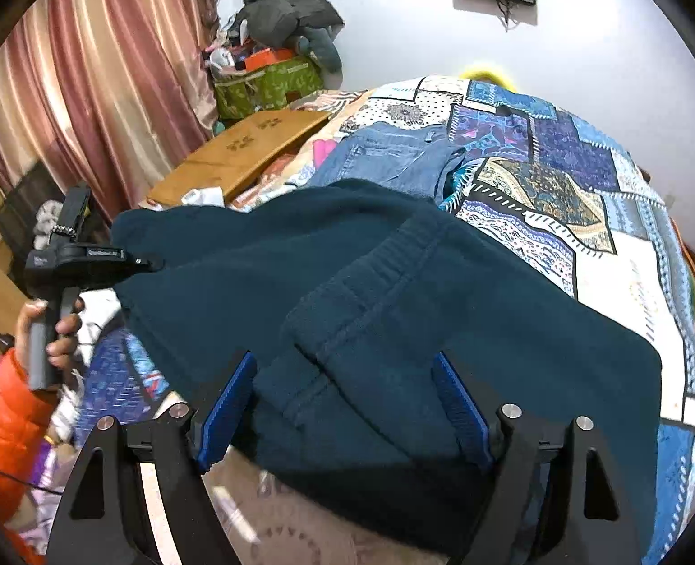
Figure out whether the spot at pixel (x=329, y=113) or the spot at pixel (x=378, y=107) is nearer the camera.
=> spot at pixel (x=378, y=107)
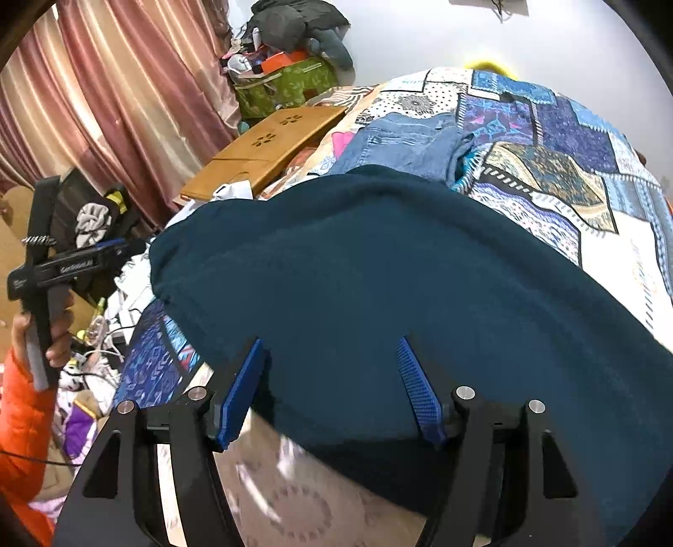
Figure out whether the spot at pixel (x=186, y=172) or the spot at pixel (x=379, y=374) is nearer the camera.
=> spot at pixel (x=379, y=374)
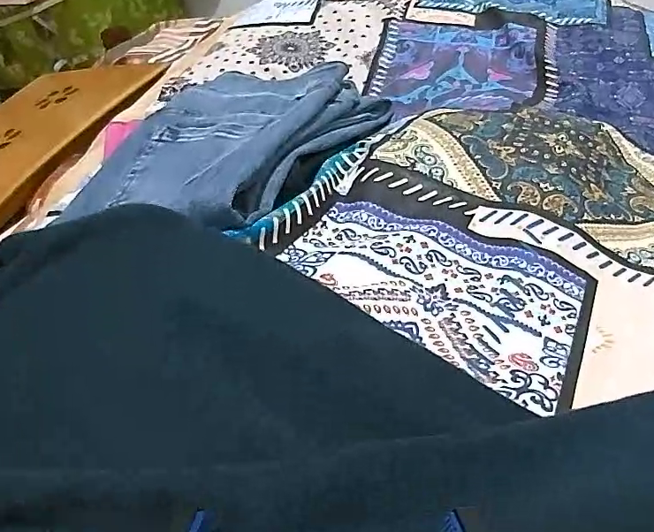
Figure out whether the spot at pixel (x=255, y=411) or the spot at pixel (x=549, y=115) is nearer the camera.
=> spot at pixel (x=255, y=411)
